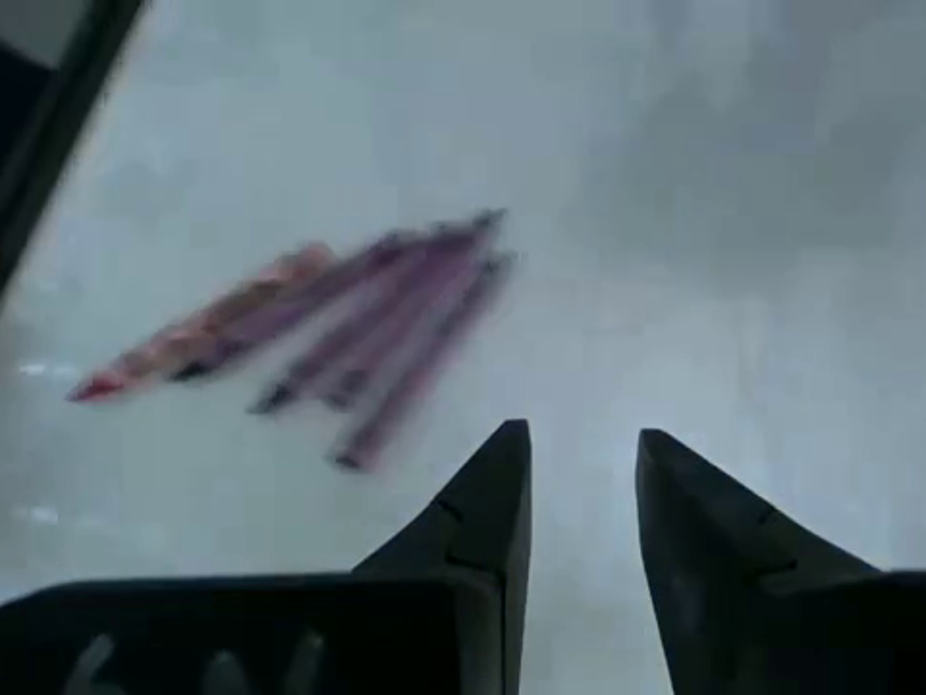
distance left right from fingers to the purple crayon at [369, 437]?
left by 0.071 meters
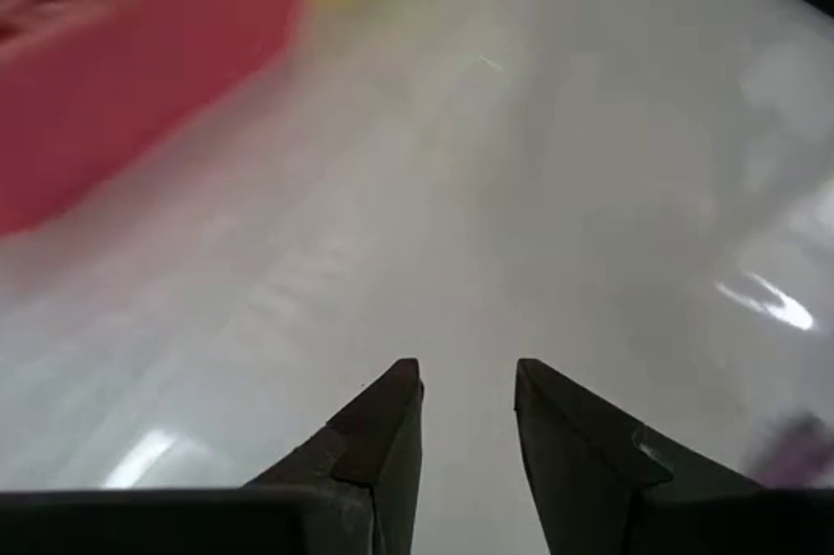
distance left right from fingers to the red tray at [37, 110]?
left by 0.116 meters
